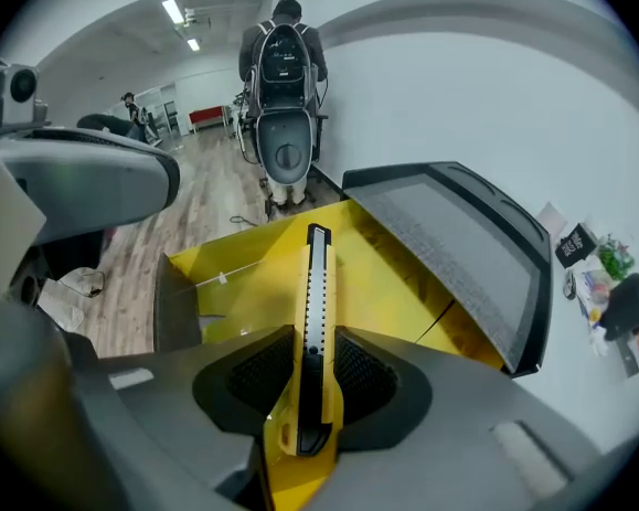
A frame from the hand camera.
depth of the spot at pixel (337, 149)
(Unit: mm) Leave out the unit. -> 1402
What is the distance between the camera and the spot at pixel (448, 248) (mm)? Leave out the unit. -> 126
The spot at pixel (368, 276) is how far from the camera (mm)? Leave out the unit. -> 168
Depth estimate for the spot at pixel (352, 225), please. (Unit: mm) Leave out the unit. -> 202
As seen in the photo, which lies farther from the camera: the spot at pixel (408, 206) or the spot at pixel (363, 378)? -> spot at pixel (408, 206)
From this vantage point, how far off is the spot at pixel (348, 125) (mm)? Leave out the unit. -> 1127
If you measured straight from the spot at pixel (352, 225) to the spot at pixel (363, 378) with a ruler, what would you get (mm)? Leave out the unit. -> 165
